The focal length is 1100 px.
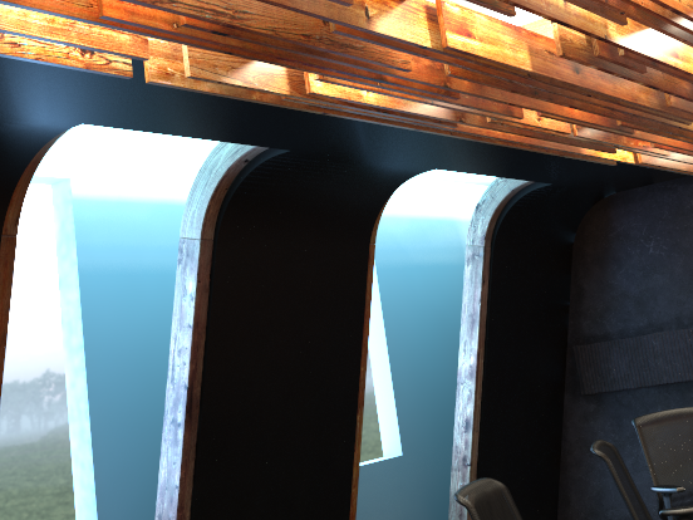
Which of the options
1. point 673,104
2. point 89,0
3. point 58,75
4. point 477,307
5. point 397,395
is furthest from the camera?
point 397,395

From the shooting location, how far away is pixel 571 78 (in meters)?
5.10

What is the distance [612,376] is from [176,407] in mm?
4966

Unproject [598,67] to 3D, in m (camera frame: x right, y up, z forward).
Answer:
(1.13, 0.86, 4.83)

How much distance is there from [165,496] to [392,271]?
13.0ft

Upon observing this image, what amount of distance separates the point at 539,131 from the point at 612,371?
15.3ft

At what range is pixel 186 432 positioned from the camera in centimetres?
662

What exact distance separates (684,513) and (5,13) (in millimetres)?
4317

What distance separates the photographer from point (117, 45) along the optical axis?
3.79m

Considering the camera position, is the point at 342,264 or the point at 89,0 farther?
the point at 342,264

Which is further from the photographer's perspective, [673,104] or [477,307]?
[477,307]

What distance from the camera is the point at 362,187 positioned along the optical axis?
741 cm

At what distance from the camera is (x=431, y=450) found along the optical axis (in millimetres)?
10138

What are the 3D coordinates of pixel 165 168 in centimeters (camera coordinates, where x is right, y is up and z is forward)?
(-132, 67, 808)

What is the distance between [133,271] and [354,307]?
1534 mm

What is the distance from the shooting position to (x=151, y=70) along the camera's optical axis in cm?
419

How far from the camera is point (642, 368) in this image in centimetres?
1006

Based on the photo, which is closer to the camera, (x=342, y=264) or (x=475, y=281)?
(x=342, y=264)

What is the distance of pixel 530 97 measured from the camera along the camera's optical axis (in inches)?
206

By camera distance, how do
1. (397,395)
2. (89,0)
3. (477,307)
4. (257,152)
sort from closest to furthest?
(89,0) < (257,152) < (477,307) < (397,395)

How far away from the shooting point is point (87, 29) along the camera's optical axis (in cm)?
369

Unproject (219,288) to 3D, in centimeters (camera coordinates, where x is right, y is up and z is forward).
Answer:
(-75, -16, 668)

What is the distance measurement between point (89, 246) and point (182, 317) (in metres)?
1.16
